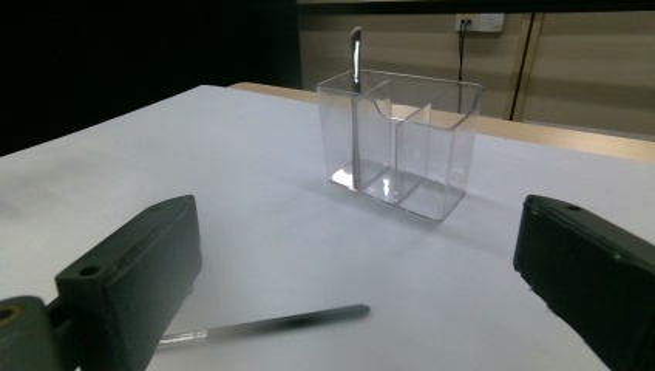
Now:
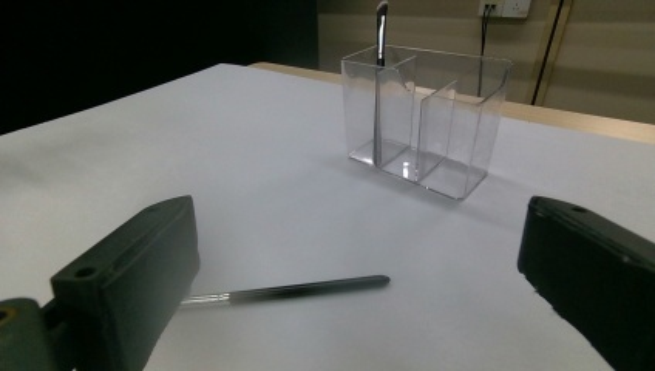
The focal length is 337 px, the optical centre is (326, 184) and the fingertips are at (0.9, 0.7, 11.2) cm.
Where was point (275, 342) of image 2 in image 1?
out of view
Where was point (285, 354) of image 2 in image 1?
out of view
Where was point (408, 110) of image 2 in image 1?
[385, 134]
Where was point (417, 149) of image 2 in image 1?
[396, 171]
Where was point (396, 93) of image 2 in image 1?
[372, 118]
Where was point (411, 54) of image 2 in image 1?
[386, 79]
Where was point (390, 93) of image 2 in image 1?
[366, 118]
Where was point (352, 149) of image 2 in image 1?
[332, 172]
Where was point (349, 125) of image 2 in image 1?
[328, 149]
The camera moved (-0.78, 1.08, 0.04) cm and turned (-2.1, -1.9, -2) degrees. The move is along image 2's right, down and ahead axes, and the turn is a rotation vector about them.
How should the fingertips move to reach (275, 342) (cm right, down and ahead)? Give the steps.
In image 1: out of view, so can't triangulate
Depth ≈ 19.0 cm
Right of the camera = (x - centre x) * depth / focal length = (275 - 326) * 19.0 / 337 = -2.9 cm
Down from the camera = (y - centre y) * depth / focal length = (342 - 184) * 19.0 / 337 = 8.9 cm
From the fingertips = (right, down, depth) - fingertips = (-2.9, 8.9, 19.0) - (0.9, 0.7, 11.2) = (-3.8, 8.2, 7.8) cm
Between the fingers? no
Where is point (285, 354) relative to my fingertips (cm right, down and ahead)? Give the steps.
In image 1: out of view, so can't triangulate
Depth ≈ 18.4 cm
Right of the camera = (x - centre x) * depth / focal length = (285 - 326) * 18.4 / 337 = -2.2 cm
Down from the camera = (y - centre y) * depth / focal length = (354 - 184) * 18.4 / 337 = 9.3 cm
From the fingertips = (right, down, depth) - fingertips = (-2.2, 9.3, 18.4) - (0.9, 0.7, 11.2) = (-3.1, 8.6, 7.2) cm
Between the fingers? no
